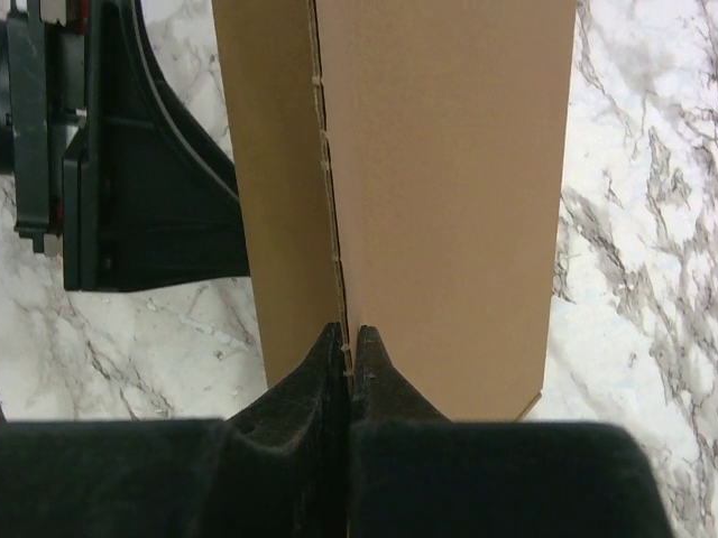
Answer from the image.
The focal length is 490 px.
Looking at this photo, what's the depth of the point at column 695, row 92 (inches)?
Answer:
16.0 inches.
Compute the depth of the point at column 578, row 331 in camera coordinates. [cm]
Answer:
I'd estimate 38.7 centimeters.
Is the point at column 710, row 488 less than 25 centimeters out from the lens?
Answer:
no
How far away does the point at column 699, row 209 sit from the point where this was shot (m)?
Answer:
It's roughly 0.404 meters from the lens.
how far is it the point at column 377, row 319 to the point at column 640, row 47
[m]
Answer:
Best guess: 0.374 meters.
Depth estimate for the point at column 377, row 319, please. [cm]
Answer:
Approximately 19.0 centimeters.
